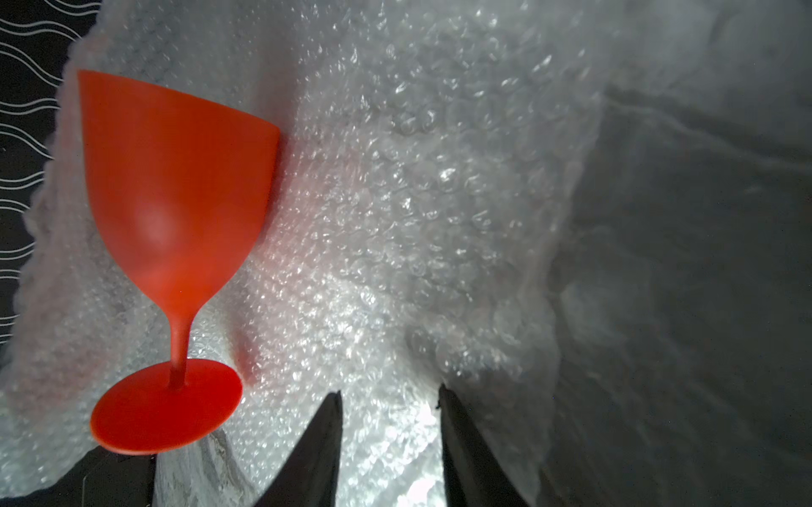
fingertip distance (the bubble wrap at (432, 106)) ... 10 cm
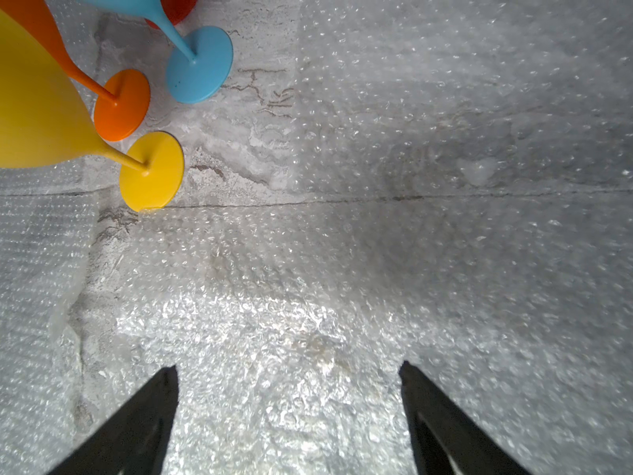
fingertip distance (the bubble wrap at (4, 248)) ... 39 cm
